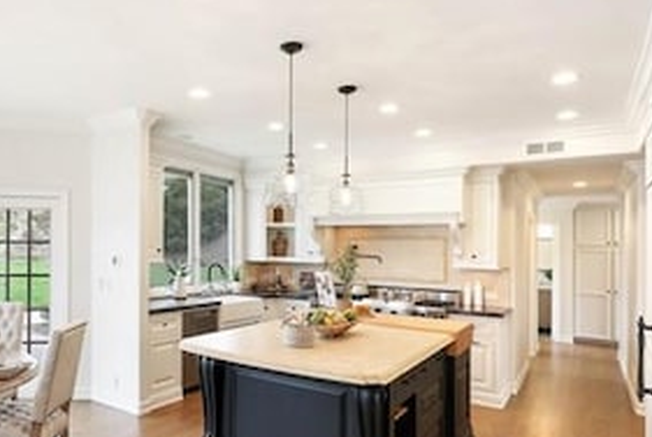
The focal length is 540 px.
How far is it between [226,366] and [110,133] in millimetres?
2606

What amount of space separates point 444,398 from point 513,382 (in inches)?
103

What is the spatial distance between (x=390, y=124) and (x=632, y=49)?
75.7 inches

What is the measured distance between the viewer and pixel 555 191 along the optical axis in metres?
8.83

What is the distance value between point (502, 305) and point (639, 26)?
3.59 metres

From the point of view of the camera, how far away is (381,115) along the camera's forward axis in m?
4.90

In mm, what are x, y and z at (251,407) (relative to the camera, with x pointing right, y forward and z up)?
(-481, 3143, -1143)

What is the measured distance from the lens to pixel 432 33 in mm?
3221

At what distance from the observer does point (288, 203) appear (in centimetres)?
601

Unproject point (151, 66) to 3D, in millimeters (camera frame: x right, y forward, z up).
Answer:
(-1173, 3410, 985)

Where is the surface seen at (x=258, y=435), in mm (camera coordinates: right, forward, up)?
(-434, 3105, -1296)

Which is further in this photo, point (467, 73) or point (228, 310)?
point (228, 310)

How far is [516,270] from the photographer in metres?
6.91

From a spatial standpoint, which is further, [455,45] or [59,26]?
[455,45]

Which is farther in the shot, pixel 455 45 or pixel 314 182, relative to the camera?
pixel 314 182

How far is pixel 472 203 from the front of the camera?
20.7 feet

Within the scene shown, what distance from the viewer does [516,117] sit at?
521 centimetres

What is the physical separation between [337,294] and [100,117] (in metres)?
2.57

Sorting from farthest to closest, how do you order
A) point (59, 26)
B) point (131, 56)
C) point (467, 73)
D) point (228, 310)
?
point (228, 310), point (467, 73), point (131, 56), point (59, 26)

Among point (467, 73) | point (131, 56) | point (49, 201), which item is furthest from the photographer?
point (49, 201)

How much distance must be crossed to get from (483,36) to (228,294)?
429 cm

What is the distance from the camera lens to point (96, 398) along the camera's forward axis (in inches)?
181

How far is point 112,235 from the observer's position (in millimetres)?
4591
